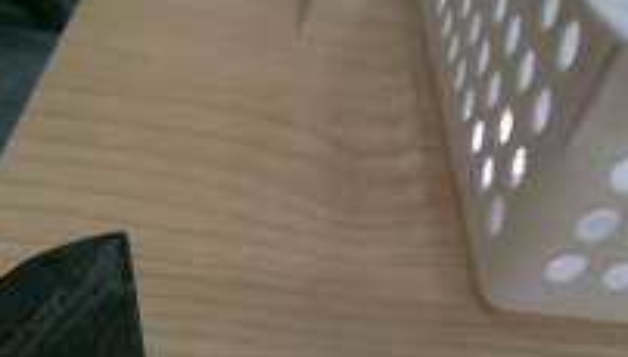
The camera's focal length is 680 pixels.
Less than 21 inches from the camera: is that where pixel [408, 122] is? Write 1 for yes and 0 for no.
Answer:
1
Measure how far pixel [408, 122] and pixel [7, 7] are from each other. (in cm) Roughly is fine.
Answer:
133
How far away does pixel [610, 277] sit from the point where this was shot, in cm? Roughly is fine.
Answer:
15
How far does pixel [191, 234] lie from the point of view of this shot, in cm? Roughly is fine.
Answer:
17
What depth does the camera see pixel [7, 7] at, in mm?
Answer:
1367
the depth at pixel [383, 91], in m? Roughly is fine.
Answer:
0.23
